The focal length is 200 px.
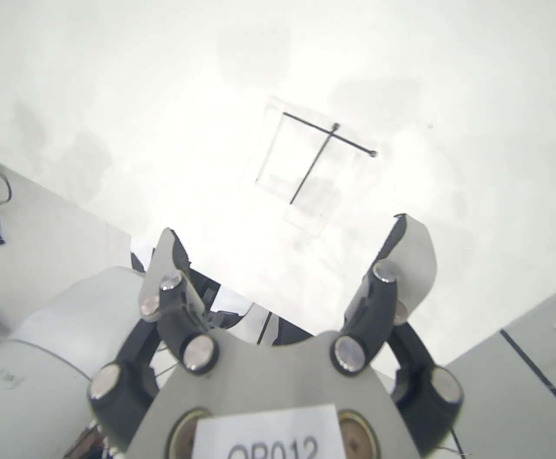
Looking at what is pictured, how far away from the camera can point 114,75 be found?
22.5cm

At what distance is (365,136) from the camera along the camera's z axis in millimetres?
184

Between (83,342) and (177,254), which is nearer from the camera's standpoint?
(177,254)

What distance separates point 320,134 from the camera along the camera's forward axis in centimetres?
19.3

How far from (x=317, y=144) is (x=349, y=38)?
8.6 centimetres

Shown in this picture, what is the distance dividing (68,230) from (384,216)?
1723 millimetres

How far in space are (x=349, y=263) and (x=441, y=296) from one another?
10.8 cm

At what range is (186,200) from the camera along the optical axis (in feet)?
0.872

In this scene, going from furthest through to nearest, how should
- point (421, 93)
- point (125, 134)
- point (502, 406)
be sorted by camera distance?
point (502, 406) → point (125, 134) → point (421, 93)

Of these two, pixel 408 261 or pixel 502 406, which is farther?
pixel 502 406

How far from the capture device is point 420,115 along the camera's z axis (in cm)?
16.8

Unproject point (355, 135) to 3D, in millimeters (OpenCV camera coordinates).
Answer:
(60, -76, 186)

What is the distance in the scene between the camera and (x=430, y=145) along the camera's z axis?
17.3 centimetres

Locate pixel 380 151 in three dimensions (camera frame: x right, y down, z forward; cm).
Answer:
(8.4, -6.1, 18.5)

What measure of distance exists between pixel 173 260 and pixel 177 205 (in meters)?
0.211

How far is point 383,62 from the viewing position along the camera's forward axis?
0.162 metres

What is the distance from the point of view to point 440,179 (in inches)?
7.10

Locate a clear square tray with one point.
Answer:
(267, 172)
